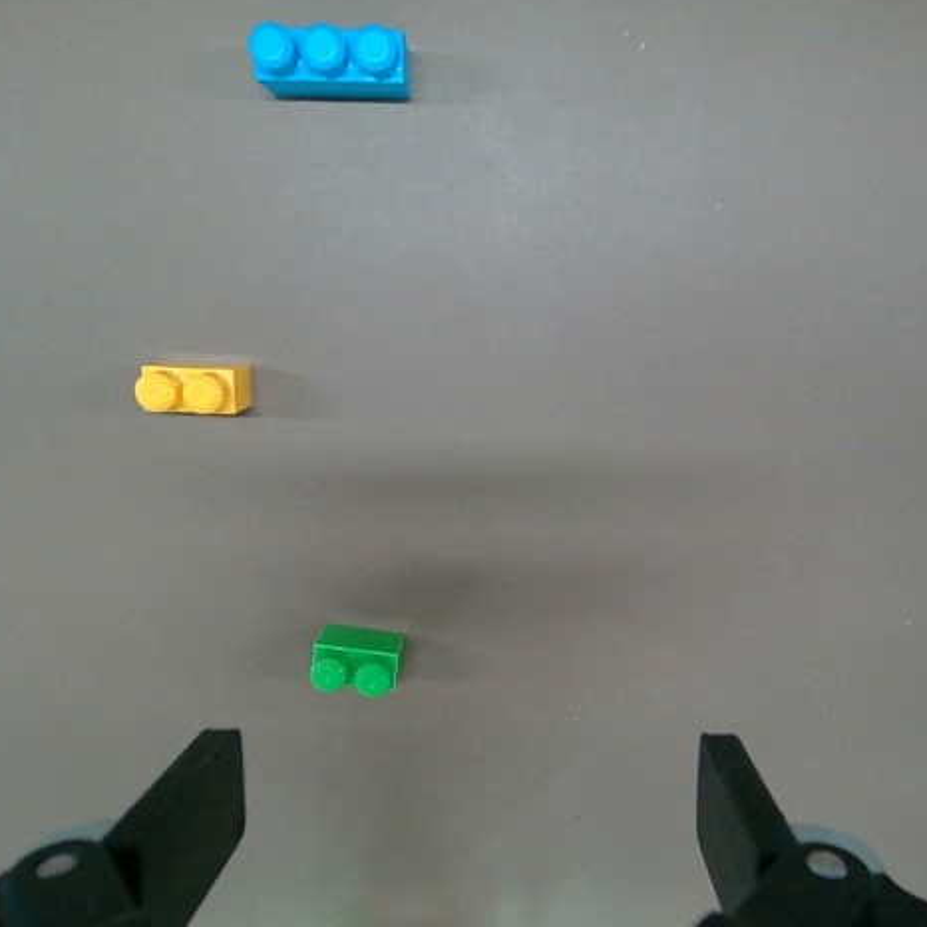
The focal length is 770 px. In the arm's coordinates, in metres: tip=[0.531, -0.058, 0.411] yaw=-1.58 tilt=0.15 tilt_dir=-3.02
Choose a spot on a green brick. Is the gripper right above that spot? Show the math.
Green brick: at (359, 659)
Spot straight below the gripper: (498, 412)
Error right in the image ≈ -0.105 m
Error up in the image ≈ -0.171 m
Image right, in the arm's axes = (cos(yaw), sin(yaw)) = (cos(-1.58), sin(-1.58)) = (-0.009, -1.000)
Image up, in the arm's axes = (-sin(yaw), cos(yaw)) = (1.000, -0.009)
Move = error right × image right + error up × image up = -0.105 × (-0.009, -1.000) + (-0.171) × (1.000, -0.009) = (-0.170, 0.107) m
New position = tip + move = (0.531, -0.058) + (-0.170, 0.107) = (0.361, 0.049) m
Distance to move = √((-0.170)² + 0.107²) = 0.201 m
Lined up (within 0.02 m)? 0.201 ≥ 0.02, so no
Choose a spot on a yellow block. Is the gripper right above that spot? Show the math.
Yellow block: at (195, 390)
Spot straight below the gripper: (498, 412)
Error right in the image ≈ -0.199 m
Error up in the image ≈ 0.028 m
Image right, in the arm's axes = (cos(yaw), sin(yaw)) = (cos(-1.58), sin(-1.58)) = (-0.009, -1.000)
Image up, in the arm's axes = (-sin(yaw), cos(yaw)) = (1.000, -0.009)
Move = error right × image right + error up × image up = -0.199 × (-0.009, -1.000) + 0.028 × (1.000, -0.009) = (0.030, 0.199) m
New position = tip + move = (0.531, -0.058) + (0.030, 0.199) = (0.561, 0.141) m
Distance to move = √(0.030² + 0.199²) = 0.201 m
Lined up (within 0.02 m)? 0.201 ≥ 0.02, so no
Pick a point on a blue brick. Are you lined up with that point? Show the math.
Blue brick: at (331, 60)
Spot straight below the gripper: (498, 412)
Error right in the image ≈ -0.095 m
Error up in the image ≈ 0.230 m
Image right, in the arm's axes = (cos(yaw), sin(yaw)) = (cos(-1.58), sin(-1.58)) = (-0.009, -1.000)
Image up, in the arm's axes = (-sin(yaw), cos(yaw)) = (1.000, -0.009)
Move = error right × image right + error up × image up = -0.095 × (-0.009, -1.000) + 0.230 × (1.000, -0.009) = (0.231, 0.093) m
New position = tip + move = (0.531, -0.058) + (0.231, 0.093) = (0.762, 0.035) m
Distance to move = √(0.231² + 0.093²) = 0.249 m
Lined up (within 0.02 m)? 0.249 ≥ 0.02, so no
